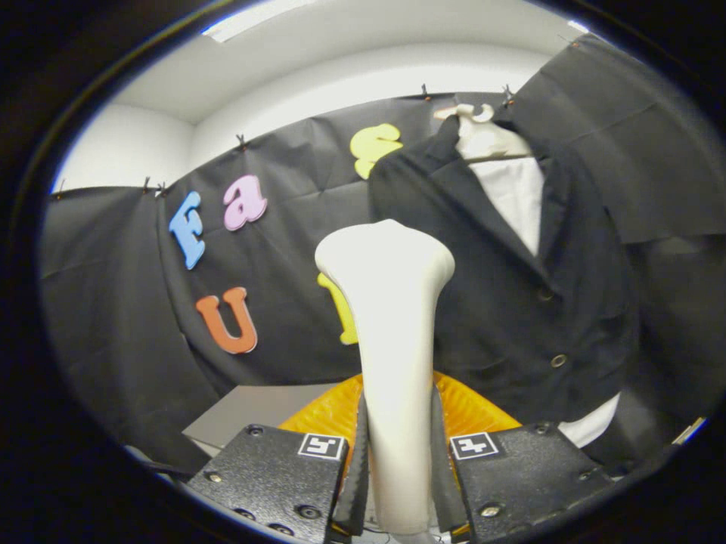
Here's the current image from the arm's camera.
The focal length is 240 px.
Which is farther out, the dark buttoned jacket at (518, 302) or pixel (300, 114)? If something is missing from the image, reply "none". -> pixel (300, 114)
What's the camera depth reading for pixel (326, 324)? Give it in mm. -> 799
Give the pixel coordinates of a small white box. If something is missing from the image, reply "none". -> none
